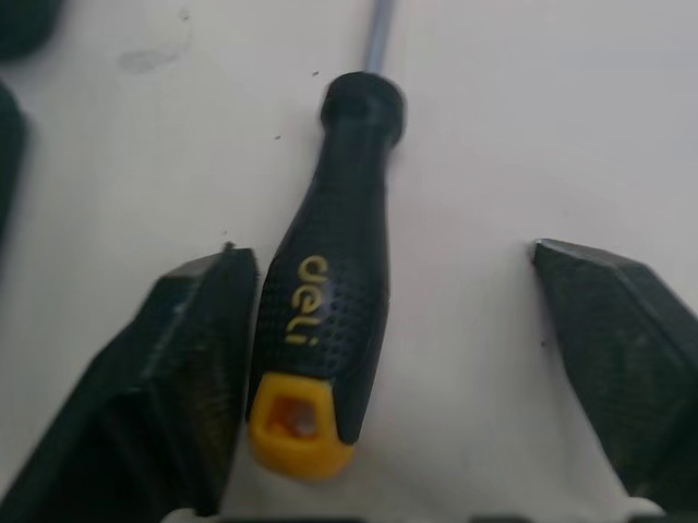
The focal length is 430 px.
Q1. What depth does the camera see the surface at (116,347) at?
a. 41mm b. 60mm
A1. b

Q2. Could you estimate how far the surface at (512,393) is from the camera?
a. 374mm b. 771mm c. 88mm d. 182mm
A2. c

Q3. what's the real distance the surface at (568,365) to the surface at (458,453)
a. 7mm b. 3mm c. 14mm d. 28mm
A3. d

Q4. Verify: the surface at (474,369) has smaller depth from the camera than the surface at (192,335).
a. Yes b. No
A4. b

